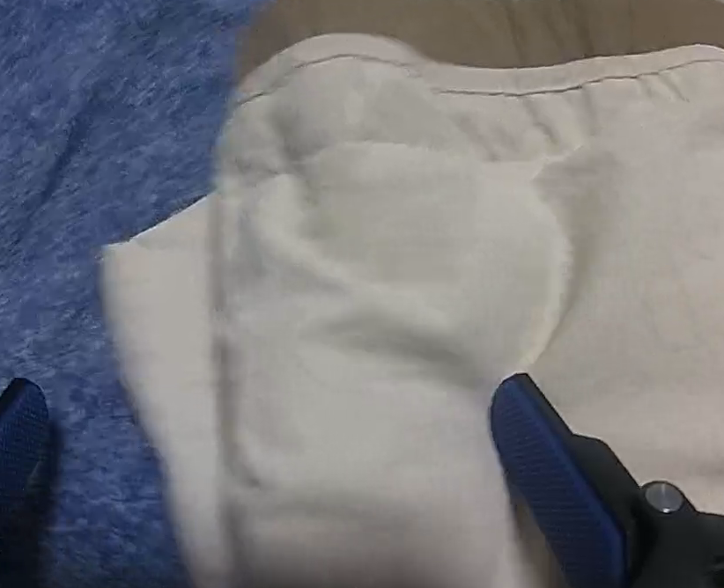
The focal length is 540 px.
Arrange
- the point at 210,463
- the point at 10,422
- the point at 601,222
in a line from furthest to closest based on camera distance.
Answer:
the point at 601,222 > the point at 210,463 > the point at 10,422

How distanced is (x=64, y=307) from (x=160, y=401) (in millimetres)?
40

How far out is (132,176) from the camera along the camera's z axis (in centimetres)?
15.0

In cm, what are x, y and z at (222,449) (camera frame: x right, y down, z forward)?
(-2.8, 3.3, 10.9)

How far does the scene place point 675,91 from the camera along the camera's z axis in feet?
0.466

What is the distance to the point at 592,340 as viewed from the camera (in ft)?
0.399

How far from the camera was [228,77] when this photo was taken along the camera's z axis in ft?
0.598

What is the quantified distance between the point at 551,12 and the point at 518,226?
78 mm

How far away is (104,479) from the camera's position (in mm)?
113

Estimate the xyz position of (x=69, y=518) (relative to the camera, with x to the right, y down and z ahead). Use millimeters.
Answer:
(-65, 55, 105)

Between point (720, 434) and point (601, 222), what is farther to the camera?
point (601, 222)

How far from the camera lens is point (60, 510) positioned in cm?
10.5

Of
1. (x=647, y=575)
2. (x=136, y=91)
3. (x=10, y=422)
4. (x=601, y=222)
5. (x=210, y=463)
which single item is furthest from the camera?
(x=136, y=91)

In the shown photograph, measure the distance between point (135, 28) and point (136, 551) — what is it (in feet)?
0.576

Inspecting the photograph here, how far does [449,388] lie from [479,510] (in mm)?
27

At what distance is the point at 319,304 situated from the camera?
11.2 cm

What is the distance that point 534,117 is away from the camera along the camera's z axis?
143 millimetres

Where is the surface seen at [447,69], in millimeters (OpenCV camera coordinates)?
(25, -60, 139)

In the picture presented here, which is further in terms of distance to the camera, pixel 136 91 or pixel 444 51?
pixel 136 91

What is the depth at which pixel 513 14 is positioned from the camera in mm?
147

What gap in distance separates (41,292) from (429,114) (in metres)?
0.111

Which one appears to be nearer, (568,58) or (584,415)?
(584,415)

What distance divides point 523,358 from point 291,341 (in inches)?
2.13
